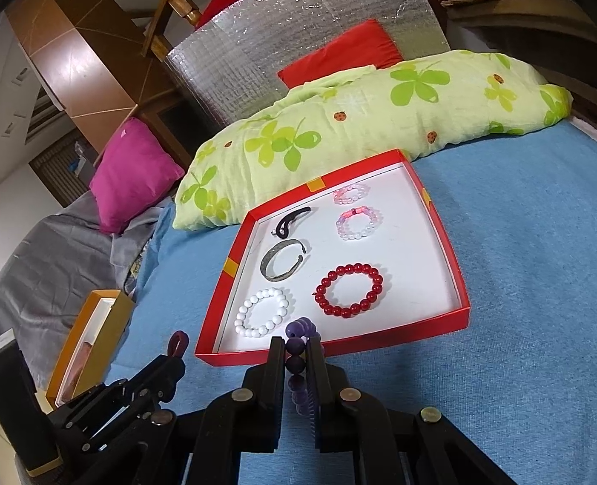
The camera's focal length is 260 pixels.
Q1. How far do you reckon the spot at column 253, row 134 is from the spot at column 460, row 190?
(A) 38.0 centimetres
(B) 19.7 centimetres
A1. A

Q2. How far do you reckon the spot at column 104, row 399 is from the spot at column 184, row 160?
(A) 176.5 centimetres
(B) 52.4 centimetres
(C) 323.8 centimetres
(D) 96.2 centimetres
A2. D

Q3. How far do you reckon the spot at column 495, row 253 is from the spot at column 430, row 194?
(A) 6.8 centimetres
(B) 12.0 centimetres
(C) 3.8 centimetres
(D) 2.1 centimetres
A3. B

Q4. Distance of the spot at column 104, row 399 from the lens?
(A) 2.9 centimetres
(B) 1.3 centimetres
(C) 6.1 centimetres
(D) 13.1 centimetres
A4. D

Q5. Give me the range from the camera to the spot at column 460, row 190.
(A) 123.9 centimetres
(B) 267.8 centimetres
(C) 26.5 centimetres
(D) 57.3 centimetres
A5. C

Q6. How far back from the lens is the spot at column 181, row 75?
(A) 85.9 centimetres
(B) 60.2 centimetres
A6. A

